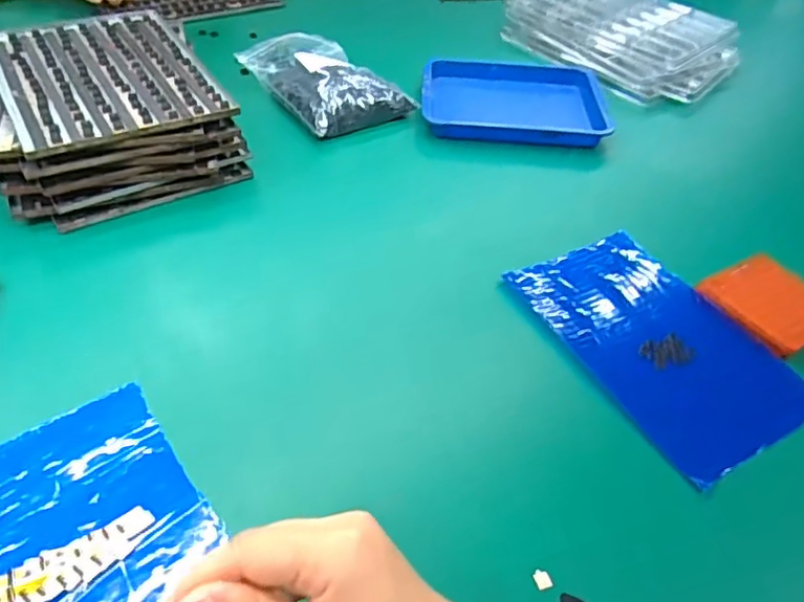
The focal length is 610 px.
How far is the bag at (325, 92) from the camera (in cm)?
72.8
